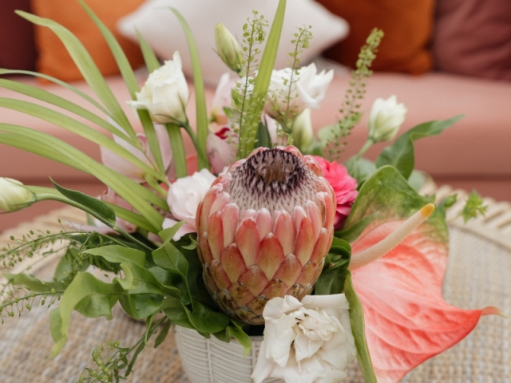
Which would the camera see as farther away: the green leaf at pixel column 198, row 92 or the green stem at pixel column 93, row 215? the green leaf
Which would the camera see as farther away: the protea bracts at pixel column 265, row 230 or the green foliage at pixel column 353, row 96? the green foliage
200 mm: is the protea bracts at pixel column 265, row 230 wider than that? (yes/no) no
